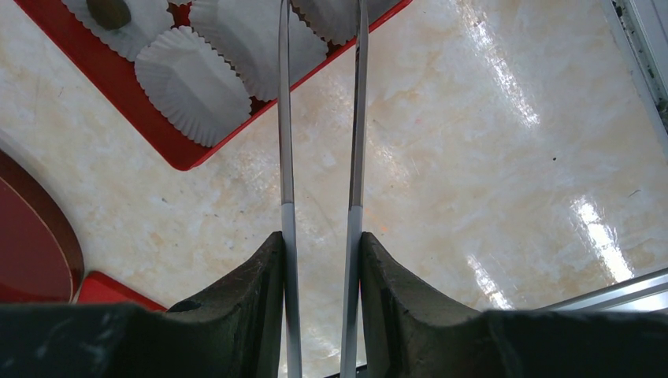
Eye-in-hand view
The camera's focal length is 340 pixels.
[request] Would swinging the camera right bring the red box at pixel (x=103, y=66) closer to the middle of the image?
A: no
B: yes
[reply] A
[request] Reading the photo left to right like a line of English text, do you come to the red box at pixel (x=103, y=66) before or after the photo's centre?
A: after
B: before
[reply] B
